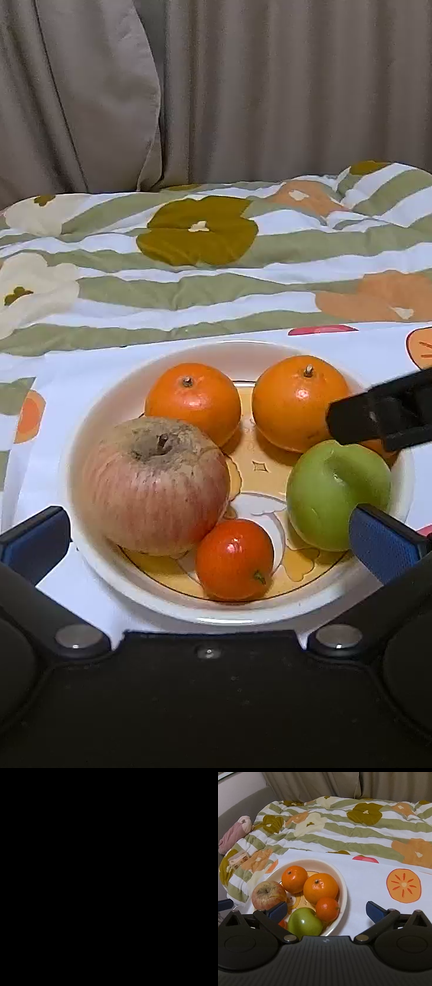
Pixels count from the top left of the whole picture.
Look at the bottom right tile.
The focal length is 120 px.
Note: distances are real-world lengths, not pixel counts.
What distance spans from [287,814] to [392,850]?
0.957m

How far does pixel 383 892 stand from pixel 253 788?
1682 millimetres

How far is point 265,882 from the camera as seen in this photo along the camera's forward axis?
0.729ft

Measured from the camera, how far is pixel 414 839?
49.8 centimetres

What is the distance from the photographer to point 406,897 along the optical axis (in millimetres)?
199

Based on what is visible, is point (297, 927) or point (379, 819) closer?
point (297, 927)

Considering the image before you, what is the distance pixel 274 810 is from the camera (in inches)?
40.35

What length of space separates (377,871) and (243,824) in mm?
1032

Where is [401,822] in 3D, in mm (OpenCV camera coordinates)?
(439, -318, 549)

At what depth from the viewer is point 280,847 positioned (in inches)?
30.55

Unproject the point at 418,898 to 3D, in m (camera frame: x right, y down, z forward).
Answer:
(0.185, 0.041, 0.188)

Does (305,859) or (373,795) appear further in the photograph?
(373,795)

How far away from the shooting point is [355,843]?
0.605 meters

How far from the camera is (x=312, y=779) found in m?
0.956

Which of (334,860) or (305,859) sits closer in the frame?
(305,859)

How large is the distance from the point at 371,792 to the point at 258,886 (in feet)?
4.002

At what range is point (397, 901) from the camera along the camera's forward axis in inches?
7.92
